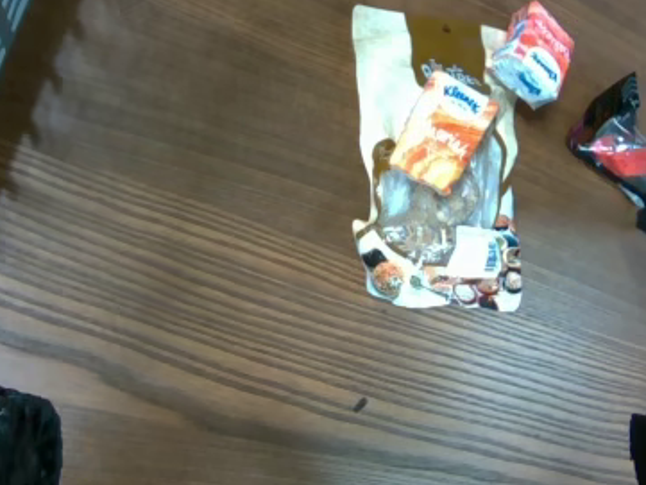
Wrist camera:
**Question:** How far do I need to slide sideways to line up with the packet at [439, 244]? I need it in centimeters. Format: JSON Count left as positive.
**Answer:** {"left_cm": -6.6}

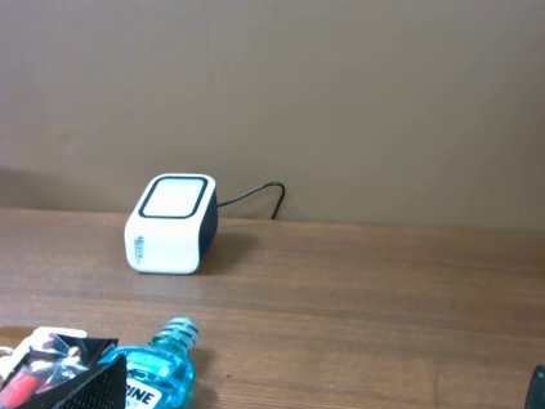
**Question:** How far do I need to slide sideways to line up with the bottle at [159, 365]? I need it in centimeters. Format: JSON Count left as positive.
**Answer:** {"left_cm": 12.3}

